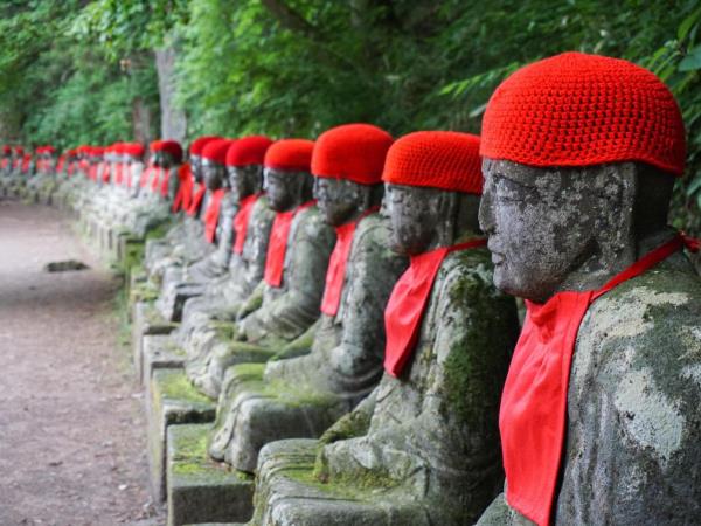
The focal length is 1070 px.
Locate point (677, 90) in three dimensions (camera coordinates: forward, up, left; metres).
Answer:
(4.20, 0.67, -1.27)

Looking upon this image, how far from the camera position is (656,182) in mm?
2441

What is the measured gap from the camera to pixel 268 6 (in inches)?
338

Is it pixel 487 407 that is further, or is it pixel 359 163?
pixel 359 163

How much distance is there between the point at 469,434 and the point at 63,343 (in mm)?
8006

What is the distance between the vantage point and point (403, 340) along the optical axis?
3.74 meters

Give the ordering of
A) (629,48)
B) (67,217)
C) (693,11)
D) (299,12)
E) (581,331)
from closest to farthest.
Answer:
1. (581,331)
2. (693,11)
3. (629,48)
4. (299,12)
5. (67,217)

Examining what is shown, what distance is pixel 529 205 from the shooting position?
2506mm

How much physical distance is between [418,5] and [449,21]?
0.64m

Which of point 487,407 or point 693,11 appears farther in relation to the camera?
point 693,11

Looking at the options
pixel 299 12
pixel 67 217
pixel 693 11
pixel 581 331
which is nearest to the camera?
pixel 581 331

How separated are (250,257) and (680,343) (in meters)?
5.45

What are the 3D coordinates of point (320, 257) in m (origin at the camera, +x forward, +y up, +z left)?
(5.83, 0.03, 0.16)

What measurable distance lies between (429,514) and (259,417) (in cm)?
141

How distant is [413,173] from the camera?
3.81 m

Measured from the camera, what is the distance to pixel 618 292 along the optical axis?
2.35m

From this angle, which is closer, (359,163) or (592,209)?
(592,209)

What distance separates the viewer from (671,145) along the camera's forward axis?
2.43m

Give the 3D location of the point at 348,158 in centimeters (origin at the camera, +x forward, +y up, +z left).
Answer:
(500, 49, 1)

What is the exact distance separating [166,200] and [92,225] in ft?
21.3

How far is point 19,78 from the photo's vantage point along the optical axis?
13172mm

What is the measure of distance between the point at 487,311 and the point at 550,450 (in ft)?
3.57

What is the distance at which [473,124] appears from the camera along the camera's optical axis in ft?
24.7
